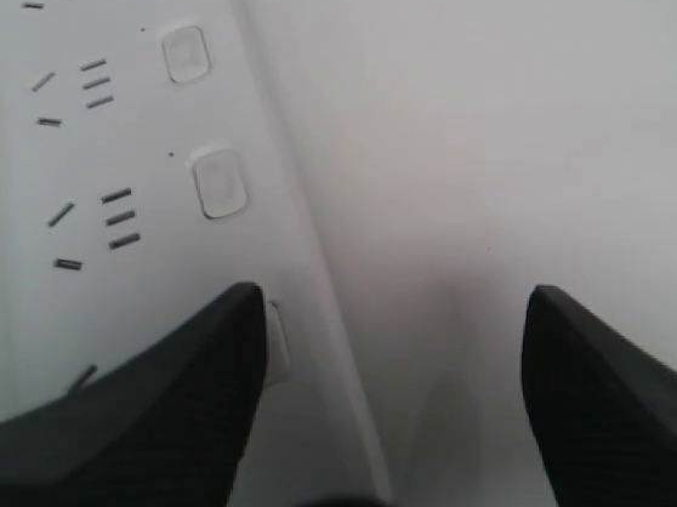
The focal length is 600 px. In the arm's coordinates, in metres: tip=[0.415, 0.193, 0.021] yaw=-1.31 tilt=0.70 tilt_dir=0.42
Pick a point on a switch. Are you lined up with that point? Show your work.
Switch: at (222, 192)
Spot straight below the gripper: (408, 368)
Error right in the image ≈ -0.044 m
Error up in the image ≈ 0.040 m
Image right, in the arm's axes = (cos(yaw), sin(yaw)) = (cos(-1.31), sin(-1.31)) = (0.258, -0.966)
Image up, in the arm's axes = (-sin(yaw), cos(yaw)) = (0.966, 0.258)
Move = error right × image right + error up × image up = -0.044 × (0.258, -0.966) + 0.040 × (0.966, 0.258) = (0.027, 0.053) m
Target = tip + move = (0.415, 0.193) + (0.027, 0.053) = (0.442, 0.246) m
Distance to move = √(0.027² + 0.053²) = 0.059 m
Lined up (within 0.02 m)? 0.059 ≥ 0.02, so no
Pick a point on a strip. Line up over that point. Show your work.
Strip: at (68, 206)
Spot straight below the gripper: (408, 368)
Error right in the image ≈ -0.084 m
Error up in the image ≈ 0.037 m
Image right, in the arm's axes = (cos(yaw), sin(yaw)) = (cos(-1.31), sin(-1.31)) = (0.258, -0.966)
Image up, in the arm's axes = (-sin(yaw), cos(yaw)) = (0.966, 0.258)
Move = error right × image right + error up × image up = -0.084 × (0.258, -0.966) + 0.037 × (0.966, 0.258) = (0.014, 0.091) m
Target = tip + move = (0.415, 0.193) + (0.014, 0.091) = (0.429, 0.284) m
Distance to move = √(0.014² + 0.091²) = 0.092 m
Lined up before moving (within 0.02 m)? 0.092 ≥ 0.02, so no
